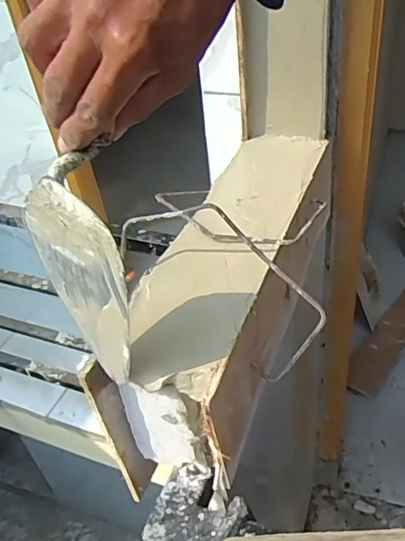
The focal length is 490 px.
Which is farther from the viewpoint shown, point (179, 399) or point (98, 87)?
point (179, 399)

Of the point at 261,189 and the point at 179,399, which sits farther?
the point at 261,189

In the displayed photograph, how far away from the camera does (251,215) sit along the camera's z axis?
0.550m

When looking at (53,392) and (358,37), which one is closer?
(358,37)

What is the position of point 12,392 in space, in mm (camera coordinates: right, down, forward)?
(-703, 459, 1907)

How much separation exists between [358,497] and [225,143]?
101.0 cm

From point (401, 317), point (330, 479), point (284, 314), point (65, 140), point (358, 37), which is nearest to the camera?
point (65, 140)

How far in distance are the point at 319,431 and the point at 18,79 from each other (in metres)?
1.453

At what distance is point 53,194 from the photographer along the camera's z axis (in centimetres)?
32.1

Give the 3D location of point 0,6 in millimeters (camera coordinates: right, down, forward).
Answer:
(-616, -809, 1609)

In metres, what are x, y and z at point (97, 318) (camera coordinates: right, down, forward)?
(-0.075, 0.035, 0.362)

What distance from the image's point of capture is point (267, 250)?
1.635 feet

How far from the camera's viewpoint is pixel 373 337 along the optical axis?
5.476 ft

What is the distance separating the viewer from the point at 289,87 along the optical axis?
64.7cm

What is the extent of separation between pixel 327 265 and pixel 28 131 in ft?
4.532

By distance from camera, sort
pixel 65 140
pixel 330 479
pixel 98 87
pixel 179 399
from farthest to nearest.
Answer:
pixel 330 479, pixel 179 399, pixel 65 140, pixel 98 87

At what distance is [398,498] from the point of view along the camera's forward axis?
4.100ft

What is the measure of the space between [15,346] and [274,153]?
1.387 m

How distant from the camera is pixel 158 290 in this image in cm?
46.5

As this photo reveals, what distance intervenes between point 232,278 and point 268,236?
72 millimetres

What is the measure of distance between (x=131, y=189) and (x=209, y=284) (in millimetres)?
281

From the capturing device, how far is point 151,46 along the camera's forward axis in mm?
274

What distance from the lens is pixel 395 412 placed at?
1410mm
